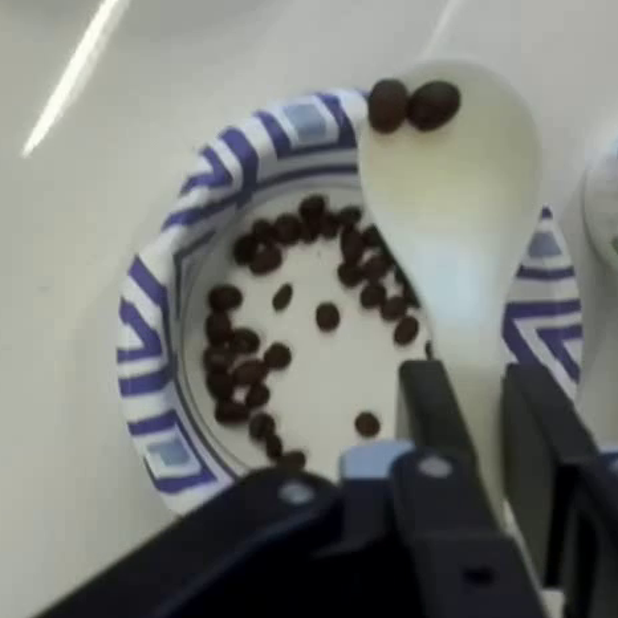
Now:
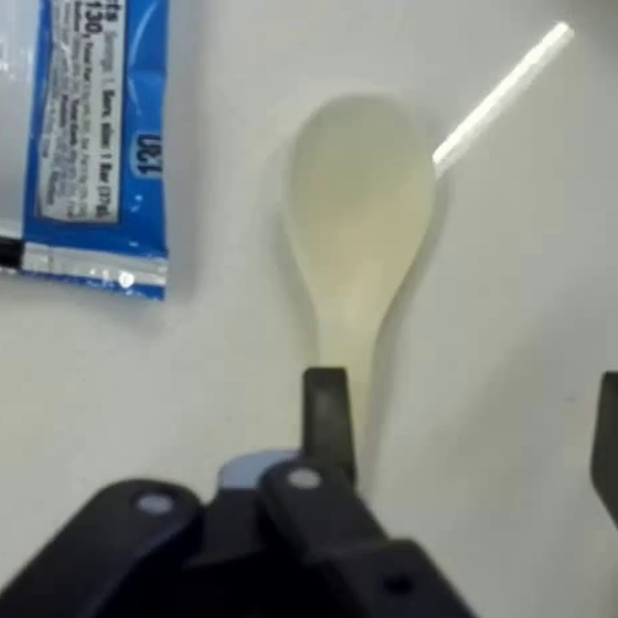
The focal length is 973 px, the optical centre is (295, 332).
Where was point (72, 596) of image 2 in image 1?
on the gripper
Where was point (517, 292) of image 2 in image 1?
out of view
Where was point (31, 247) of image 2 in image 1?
out of view
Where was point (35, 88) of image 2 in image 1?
out of view
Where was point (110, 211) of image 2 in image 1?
out of view
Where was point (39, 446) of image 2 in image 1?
out of view
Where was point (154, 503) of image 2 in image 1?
on the gripper
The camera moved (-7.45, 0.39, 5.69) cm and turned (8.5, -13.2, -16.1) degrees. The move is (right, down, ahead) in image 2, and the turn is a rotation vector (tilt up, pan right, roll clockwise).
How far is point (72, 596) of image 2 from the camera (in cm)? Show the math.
Match in image 1: it moves with the camera, so can't triangulate
Estimated depth ≈ 10.1 cm
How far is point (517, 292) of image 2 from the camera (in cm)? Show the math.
Match in image 1: out of view, so can't triangulate
Estimated depth ≈ 23.5 cm
